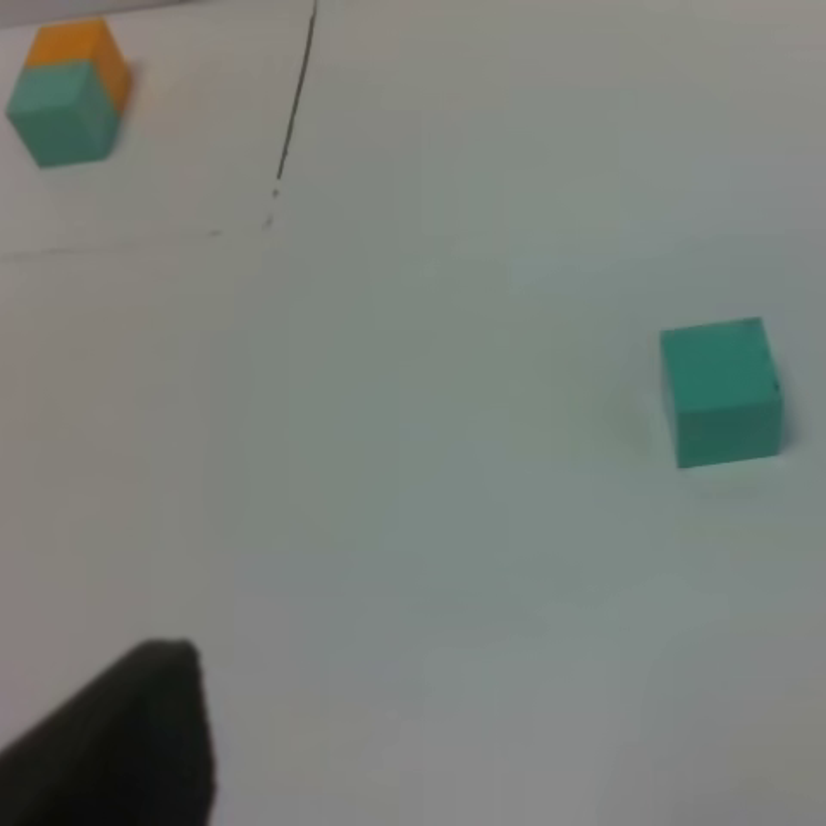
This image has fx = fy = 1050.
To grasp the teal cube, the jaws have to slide right.
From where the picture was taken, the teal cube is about 39.5 centimeters away.
